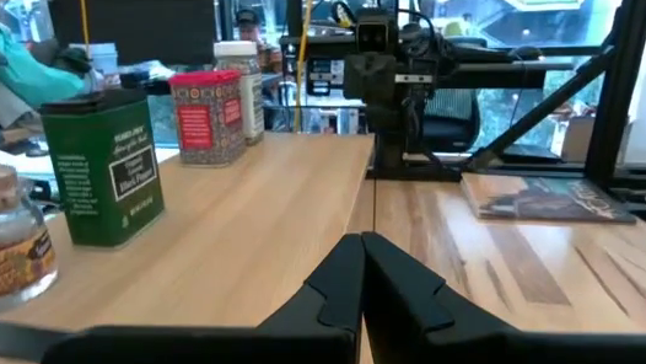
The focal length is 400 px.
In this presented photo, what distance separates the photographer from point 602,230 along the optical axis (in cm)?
57.1

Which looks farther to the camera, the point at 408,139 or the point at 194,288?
the point at 408,139

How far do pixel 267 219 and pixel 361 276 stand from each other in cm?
20.4

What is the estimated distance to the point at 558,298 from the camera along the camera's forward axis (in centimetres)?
42.7

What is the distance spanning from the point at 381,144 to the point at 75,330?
0.657 meters

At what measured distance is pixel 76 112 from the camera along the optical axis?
201 millimetres

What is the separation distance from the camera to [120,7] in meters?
3.295

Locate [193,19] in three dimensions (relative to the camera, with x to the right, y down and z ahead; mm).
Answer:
(-1076, -1349, 3268)

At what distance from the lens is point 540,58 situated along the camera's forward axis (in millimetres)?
1153

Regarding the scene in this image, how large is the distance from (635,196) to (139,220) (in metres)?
0.836

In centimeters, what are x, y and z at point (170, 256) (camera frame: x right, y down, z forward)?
(-9.0, 4.4, 23.1)

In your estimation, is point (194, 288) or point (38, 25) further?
point (38, 25)

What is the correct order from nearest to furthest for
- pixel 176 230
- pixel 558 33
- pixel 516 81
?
pixel 176 230
pixel 516 81
pixel 558 33

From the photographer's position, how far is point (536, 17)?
336.4 cm

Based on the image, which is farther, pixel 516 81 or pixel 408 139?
pixel 516 81

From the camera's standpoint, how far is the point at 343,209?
0.951ft

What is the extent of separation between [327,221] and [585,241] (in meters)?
0.448

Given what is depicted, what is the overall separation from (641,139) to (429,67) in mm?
3945

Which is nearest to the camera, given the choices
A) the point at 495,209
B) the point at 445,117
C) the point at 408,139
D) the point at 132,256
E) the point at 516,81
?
the point at 132,256

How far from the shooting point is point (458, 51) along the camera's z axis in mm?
1143

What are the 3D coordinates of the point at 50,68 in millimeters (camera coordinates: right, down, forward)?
(-810, -338, 1155)

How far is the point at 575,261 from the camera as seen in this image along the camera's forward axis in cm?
49.6

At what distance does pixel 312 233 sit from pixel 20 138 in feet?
3.751
